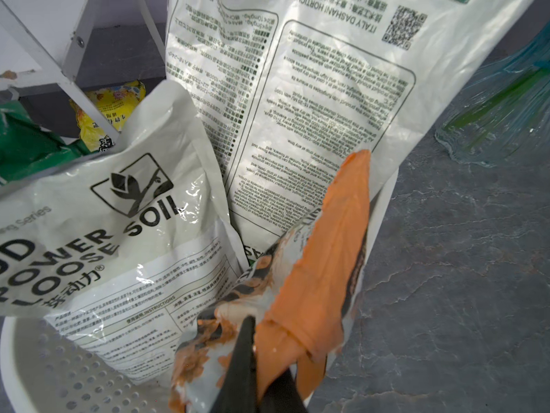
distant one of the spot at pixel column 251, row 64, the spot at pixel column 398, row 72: The spot at pixel column 251, row 64.
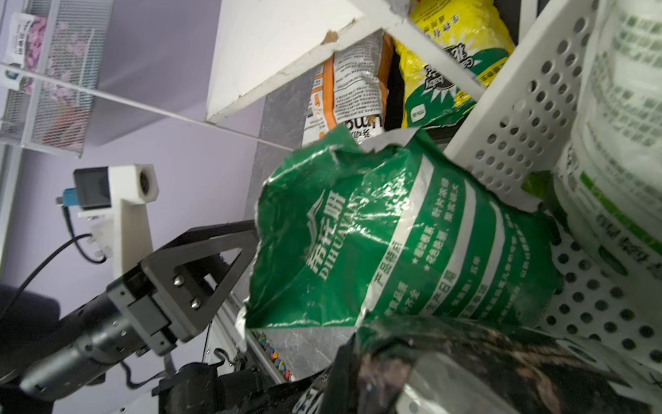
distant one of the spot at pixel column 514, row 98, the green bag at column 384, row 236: The spot at pixel column 514, row 98.
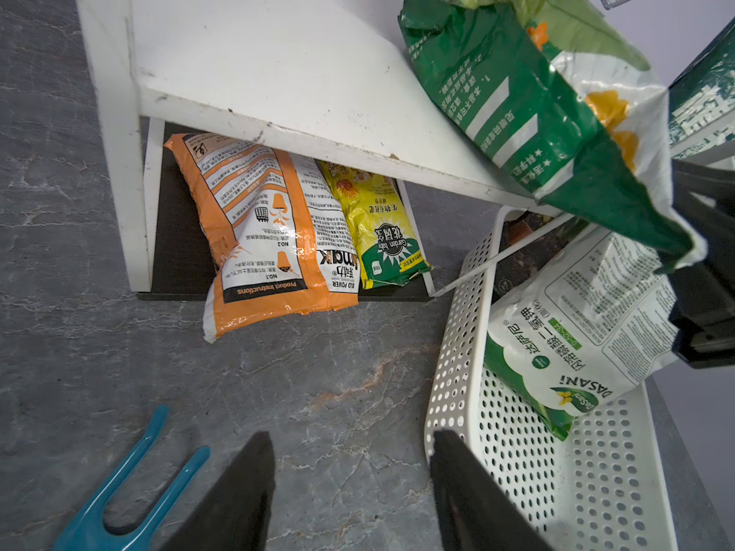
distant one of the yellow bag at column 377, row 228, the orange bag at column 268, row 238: The yellow bag.
